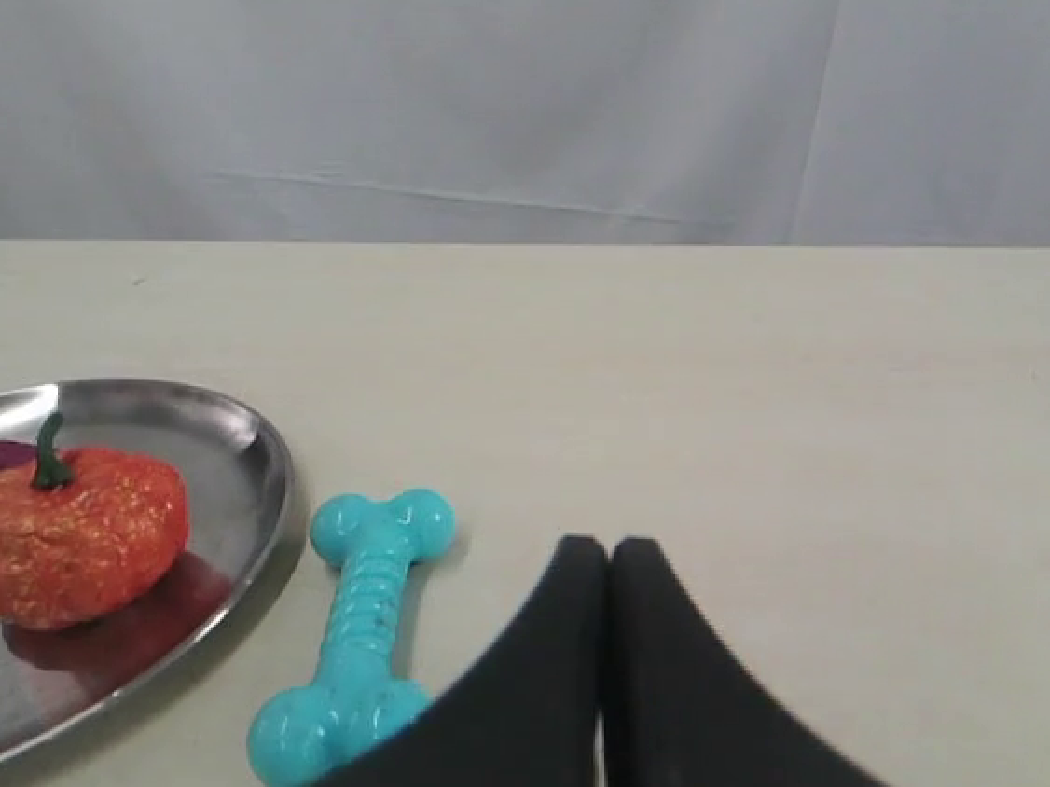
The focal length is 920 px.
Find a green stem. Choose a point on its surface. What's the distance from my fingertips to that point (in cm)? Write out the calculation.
Where the fingertips would meet: at (599, 631), depth ~ 12.0 cm
Green stem: at (53, 474), depth ~ 36.1 cm
Ahead = object depth - fingertip depth = 36.1 - 12.0 = 24.1 cm
Right of the fingertips ~ -20.9 cm
Down from the fingertips ~ 0.6 cm
Distance = sqrt(ahead**2 + right**2 + down**2) = sqrt(24.1**2 + (-20.9)**2 + 0.6**2) = 31.9 cm
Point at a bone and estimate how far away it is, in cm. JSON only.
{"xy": [317, 726], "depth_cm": 30.0}
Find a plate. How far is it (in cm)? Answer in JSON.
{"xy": [56, 679], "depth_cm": 34.5}
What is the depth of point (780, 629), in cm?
35.8
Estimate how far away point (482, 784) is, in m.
0.062
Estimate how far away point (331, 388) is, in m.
0.522
